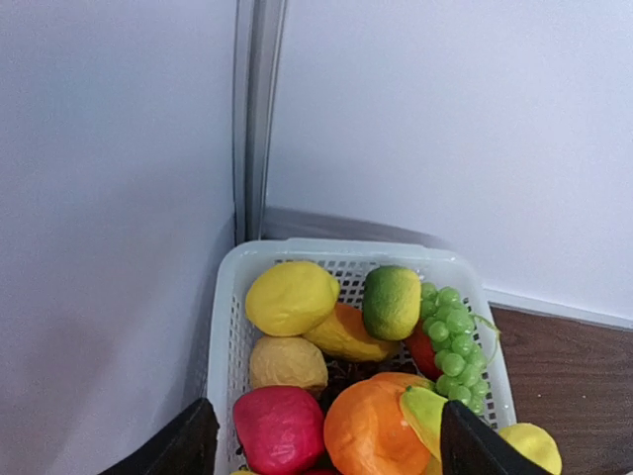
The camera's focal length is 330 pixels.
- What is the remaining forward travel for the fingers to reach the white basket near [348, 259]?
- 8.9 in
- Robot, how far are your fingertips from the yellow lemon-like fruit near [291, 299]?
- 7.2 in
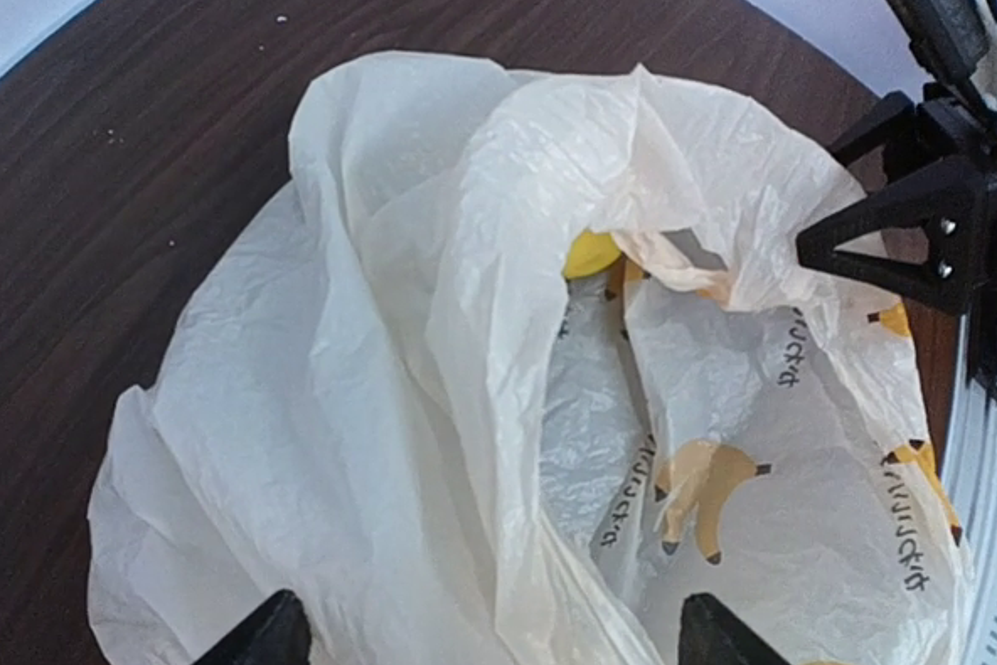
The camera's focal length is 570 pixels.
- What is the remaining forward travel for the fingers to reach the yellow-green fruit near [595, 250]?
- 7.1 in
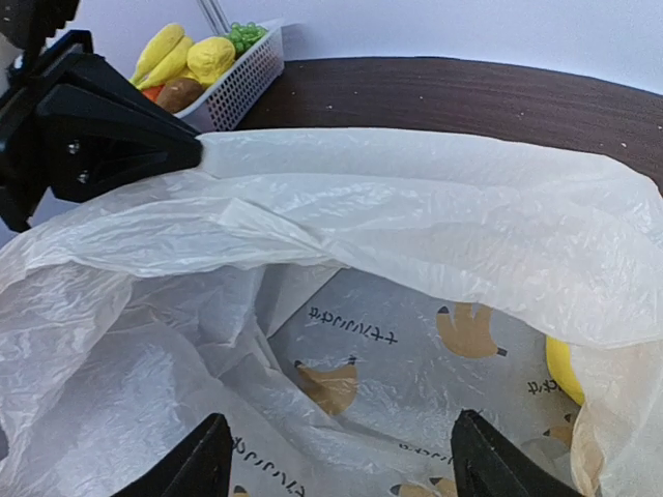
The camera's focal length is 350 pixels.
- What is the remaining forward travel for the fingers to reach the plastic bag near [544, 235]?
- 1.5 in
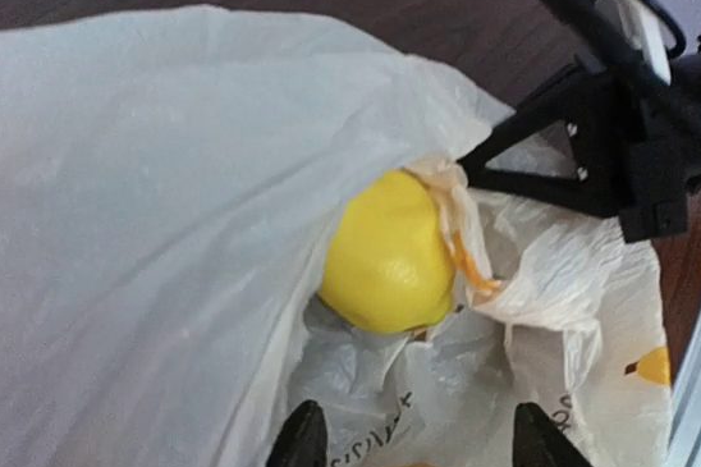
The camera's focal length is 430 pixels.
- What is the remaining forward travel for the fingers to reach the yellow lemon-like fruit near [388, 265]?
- 2.9 in
